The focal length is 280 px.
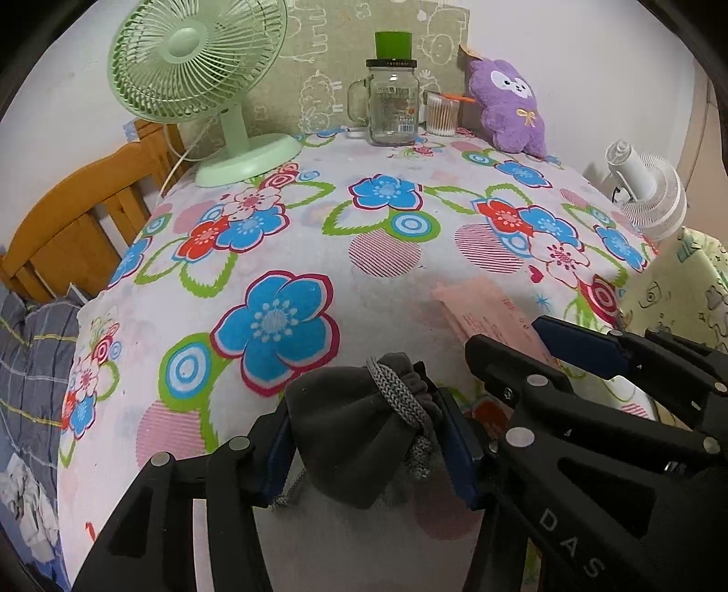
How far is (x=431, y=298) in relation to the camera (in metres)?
0.177

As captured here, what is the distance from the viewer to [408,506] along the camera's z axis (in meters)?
0.105

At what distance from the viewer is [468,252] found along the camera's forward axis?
0.203 meters

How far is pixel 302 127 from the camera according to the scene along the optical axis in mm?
421

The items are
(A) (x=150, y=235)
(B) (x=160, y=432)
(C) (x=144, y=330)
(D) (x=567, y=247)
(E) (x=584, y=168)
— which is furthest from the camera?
(E) (x=584, y=168)

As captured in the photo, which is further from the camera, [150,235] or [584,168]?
[584,168]

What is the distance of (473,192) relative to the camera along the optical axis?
26.4 cm

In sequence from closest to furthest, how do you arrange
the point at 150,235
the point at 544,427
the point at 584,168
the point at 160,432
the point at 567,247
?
the point at 544,427 → the point at 160,432 → the point at 567,247 → the point at 150,235 → the point at 584,168

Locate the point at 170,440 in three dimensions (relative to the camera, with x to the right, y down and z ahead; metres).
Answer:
(-0.114, 0.070, 0.121)

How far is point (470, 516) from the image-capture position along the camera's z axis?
99 millimetres

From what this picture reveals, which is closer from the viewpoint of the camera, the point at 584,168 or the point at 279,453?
the point at 279,453

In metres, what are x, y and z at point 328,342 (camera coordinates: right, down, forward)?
(-0.022, 0.014, 0.160)

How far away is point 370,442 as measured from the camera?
87 mm

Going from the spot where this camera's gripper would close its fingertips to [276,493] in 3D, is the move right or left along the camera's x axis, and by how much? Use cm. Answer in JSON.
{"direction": "left", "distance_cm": 2.6}

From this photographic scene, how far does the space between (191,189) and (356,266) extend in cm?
31.9

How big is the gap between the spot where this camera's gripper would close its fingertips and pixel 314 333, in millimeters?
52

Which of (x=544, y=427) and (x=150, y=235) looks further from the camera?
(x=150, y=235)

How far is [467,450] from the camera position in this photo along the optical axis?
6.8cm

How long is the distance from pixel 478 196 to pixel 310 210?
17.3 cm

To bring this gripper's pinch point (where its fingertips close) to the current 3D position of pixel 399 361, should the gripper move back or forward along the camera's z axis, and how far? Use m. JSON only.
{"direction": "back", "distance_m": 0.027}

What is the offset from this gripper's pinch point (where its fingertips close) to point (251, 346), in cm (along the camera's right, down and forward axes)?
(-6.9, -1.8, 2.9)

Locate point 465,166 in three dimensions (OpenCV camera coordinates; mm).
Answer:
(129, -198, 311)

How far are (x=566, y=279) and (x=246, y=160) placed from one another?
39.3cm

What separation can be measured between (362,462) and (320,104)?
0.537 m

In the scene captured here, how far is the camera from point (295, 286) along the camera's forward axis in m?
0.187

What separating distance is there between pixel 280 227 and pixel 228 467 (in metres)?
0.215

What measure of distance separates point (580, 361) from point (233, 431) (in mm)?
176
